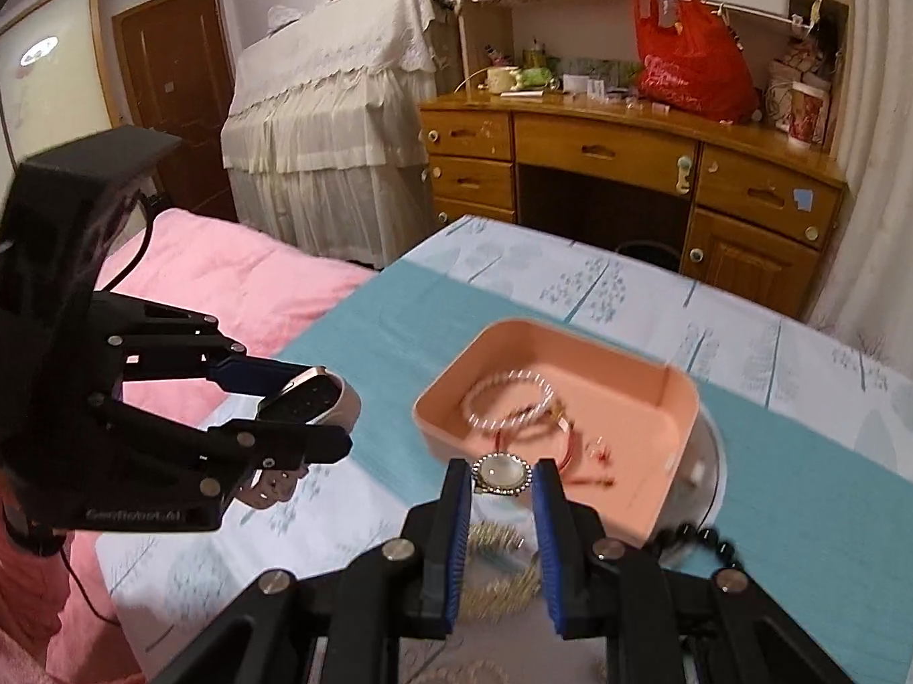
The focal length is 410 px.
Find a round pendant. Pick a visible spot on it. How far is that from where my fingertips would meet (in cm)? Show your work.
Where the fingertips would meet: at (504, 476), depth ≈ 12.9 cm
Round pendant: at (503, 474), depth ≈ 13.1 cm
Ahead = object depth − fingertip depth = 13.1 − 12.9 = 0.2 cm
Right of the fingertips ≈ 0.0 cm
Down from the fingertips ≈ 0.0 cm
Total distance = √(ahead² + right² + down²) = √(0.2² + 0.0² + 0.0²) = 0.2 cm
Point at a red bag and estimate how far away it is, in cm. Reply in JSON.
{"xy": [690, 64], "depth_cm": 70.1}
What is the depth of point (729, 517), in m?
0.244
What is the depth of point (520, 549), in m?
0.248
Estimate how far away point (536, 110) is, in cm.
89.7
